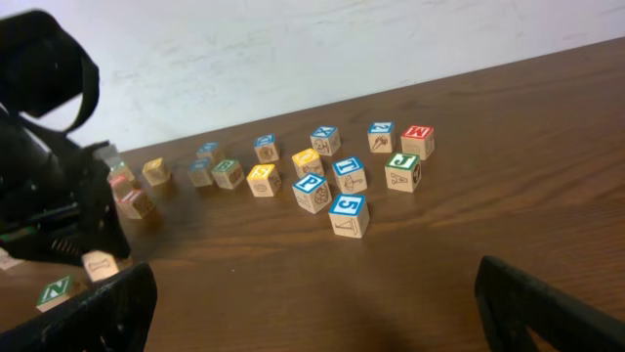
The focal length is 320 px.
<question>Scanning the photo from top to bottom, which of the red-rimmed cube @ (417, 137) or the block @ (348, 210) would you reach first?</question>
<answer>the red-rimmed cube</answer>
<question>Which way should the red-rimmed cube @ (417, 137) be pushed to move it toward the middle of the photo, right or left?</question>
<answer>left</answer>
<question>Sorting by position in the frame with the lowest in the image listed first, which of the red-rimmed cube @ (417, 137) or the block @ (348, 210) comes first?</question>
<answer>the block</answer>
